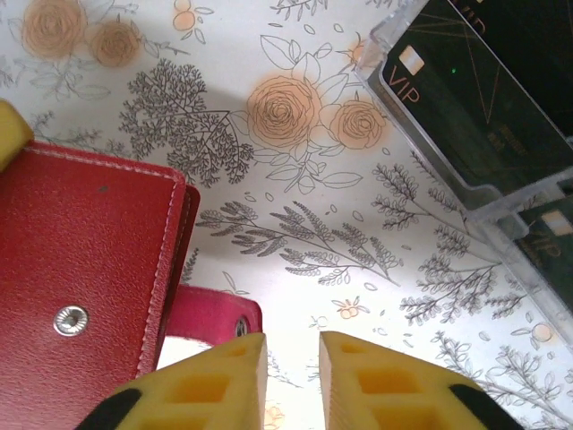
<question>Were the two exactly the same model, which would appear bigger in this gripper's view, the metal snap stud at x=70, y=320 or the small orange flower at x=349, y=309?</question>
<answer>the metal snap stud</answer>
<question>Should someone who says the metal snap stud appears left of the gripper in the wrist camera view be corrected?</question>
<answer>no</answer>
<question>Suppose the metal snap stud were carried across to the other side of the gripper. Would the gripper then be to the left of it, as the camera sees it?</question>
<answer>yes</answer>
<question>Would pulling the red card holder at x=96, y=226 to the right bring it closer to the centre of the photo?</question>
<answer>yes</answer>
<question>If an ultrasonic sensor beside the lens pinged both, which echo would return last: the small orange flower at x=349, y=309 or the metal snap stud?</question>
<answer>the small orange flower</answer>
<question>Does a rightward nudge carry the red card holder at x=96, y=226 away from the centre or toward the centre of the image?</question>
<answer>toward the centre</answer>
